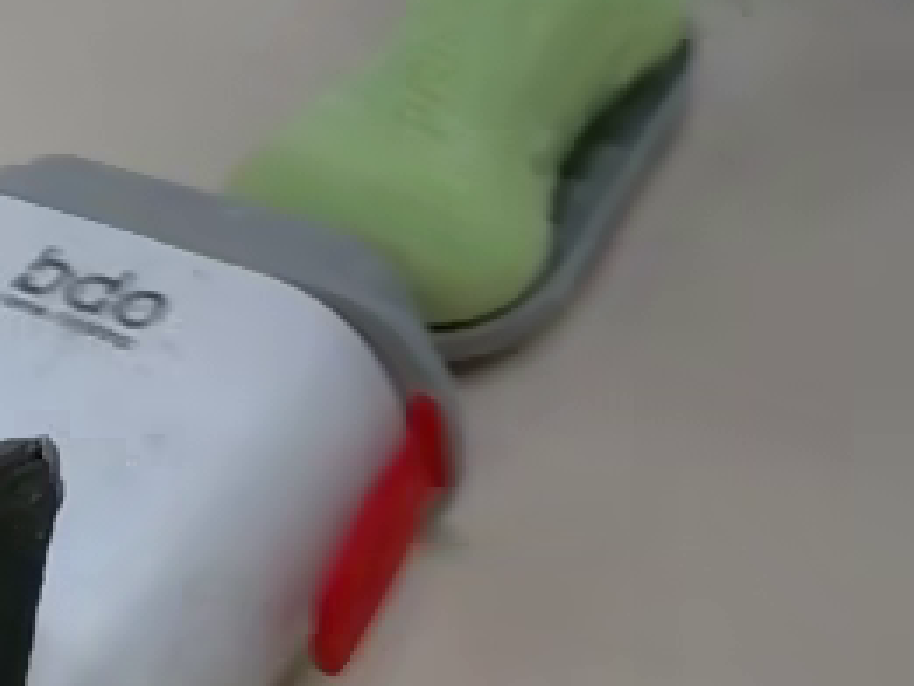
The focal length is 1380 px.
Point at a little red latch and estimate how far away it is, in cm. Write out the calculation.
Location: (411, 481)
Endpoints: (319, 665), (441, 417)
Size in the image = √((441 − 319)² + (665 − 417)²) = 276 px
True size ≈ 3.2 cm
Distance = focal length × true size ÷ size in the image = 1380 × 3.2 ÷ 276 = 16.0 cm
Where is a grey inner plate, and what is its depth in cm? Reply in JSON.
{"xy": [611, 162], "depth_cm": 21.9}
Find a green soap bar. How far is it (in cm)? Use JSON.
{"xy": [534, 22], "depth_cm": 21.1}
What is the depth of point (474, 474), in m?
0.188
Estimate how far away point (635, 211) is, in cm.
22.2
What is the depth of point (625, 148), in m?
0.222
